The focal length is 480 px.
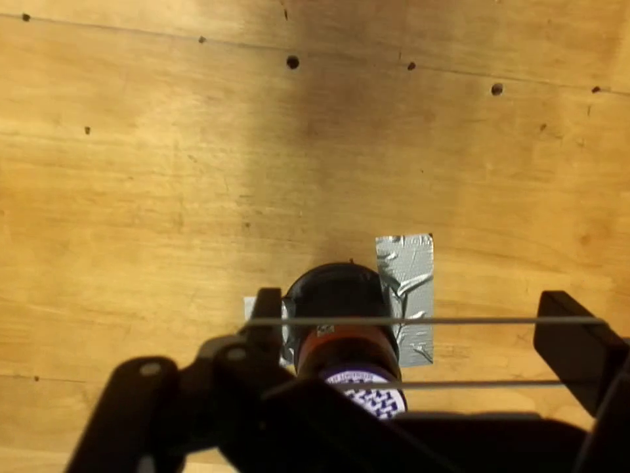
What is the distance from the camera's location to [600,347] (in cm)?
12.2

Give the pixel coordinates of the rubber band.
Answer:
(476,321)

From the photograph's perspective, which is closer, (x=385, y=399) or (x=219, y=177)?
(x=385, y=399)

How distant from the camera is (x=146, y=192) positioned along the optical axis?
391 millimetres

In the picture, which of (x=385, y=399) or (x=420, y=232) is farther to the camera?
(x=420, y=232)

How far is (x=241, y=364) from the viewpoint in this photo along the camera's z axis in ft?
0.35

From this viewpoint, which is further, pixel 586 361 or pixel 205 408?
pixel 586 361

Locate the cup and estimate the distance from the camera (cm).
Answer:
(351,348), 30.1 cm

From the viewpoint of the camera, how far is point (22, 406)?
450 millimetres

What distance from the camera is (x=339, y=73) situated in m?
0.36

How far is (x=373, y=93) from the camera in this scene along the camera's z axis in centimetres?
36.8

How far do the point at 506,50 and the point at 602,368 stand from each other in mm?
301

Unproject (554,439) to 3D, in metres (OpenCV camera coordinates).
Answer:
(0.044, 0.037, 0.088)

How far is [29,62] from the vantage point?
1.184ft

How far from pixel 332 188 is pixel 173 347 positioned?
7.98 inches

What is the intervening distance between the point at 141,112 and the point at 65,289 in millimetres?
169

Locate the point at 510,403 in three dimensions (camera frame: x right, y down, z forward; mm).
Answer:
(187, 159, 457)

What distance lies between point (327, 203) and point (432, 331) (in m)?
0.15

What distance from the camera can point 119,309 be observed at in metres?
0.42
